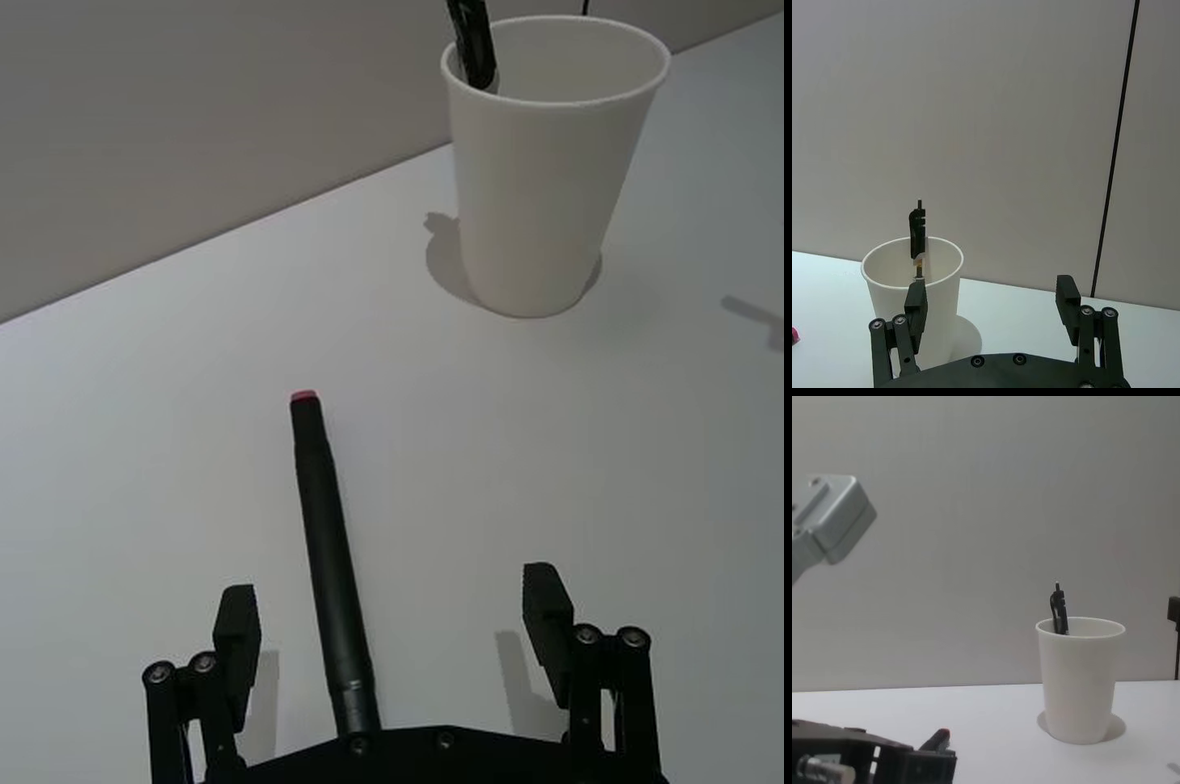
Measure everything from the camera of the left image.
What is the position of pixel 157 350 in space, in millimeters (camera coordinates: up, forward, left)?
(20, 308, 114)

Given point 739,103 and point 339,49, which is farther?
point 739,103

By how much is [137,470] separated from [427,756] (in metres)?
0.187

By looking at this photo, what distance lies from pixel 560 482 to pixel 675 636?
0.068 m

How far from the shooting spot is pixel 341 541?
0.766ft

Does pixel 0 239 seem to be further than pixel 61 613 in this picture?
Yes

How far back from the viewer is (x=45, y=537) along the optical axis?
0.244 metres

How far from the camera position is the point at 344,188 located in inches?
15.79

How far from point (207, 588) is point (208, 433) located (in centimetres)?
7.0

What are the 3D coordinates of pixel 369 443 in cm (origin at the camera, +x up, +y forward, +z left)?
(-2.2, 27.6, 1.0)

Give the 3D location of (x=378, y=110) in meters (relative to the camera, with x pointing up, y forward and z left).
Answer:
(0.171, 0.387, 0.009)

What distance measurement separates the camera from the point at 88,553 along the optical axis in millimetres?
241

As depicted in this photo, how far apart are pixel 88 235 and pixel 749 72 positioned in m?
0.495

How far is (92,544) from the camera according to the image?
0.243m

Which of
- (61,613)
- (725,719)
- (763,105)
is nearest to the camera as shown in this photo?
(725,719)

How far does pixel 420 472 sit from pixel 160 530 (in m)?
0.106

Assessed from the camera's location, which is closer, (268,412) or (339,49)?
(268,412)

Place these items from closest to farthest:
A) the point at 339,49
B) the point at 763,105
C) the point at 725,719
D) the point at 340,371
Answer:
the point at 725,719 → the point at 340,371 → the point at 339,49 → the point at 763,105

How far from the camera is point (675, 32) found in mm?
496

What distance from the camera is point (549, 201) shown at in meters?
0.266

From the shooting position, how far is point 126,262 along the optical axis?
1.141 feet

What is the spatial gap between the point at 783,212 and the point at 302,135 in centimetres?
28.2

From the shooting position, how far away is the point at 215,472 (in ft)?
0.871
